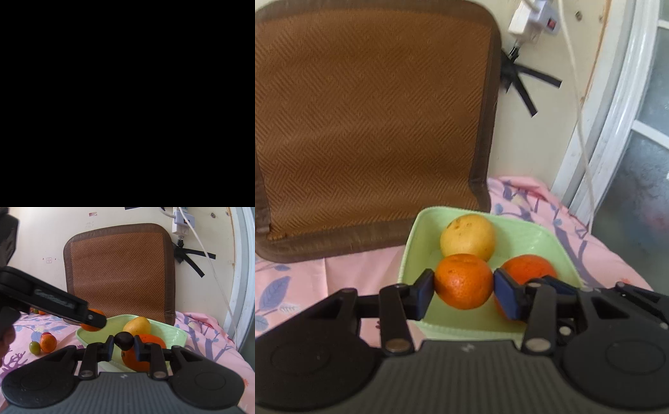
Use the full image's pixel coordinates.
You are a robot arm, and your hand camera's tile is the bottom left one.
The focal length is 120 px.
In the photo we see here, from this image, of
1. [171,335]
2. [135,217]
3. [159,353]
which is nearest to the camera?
[159,353]

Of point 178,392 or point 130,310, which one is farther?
point 130,310

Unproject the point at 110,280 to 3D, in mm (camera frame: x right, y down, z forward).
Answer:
(-56, -96, 394)

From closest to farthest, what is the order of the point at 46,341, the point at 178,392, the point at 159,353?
the point at 178,392 < the point at 159,353 < the point at 46,341

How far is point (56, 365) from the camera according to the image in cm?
5.8

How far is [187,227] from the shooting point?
0.290 metres

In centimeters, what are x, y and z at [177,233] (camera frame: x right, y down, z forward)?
(15.6, -24.0, 31.0)

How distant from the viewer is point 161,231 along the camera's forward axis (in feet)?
1.062

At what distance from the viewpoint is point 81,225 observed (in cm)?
36.1

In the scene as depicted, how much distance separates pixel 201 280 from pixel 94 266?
371 millimetres

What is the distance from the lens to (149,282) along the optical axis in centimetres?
37.3

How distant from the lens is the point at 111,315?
0.416m

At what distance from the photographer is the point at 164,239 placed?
32.9 centimetres

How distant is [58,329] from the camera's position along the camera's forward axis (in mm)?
314

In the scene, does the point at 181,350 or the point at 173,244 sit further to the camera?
the point at 173,244

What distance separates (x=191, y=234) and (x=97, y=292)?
38.6 centimetres

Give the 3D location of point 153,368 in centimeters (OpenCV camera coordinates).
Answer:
(1.5, 3.3, 6.4)

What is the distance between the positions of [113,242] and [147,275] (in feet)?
0.513

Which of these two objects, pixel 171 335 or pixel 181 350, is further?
pixel 171 335

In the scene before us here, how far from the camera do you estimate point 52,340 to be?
0.208 metres

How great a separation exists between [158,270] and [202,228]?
244 mm

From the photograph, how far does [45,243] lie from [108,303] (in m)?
0.400

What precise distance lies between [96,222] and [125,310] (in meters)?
0.337
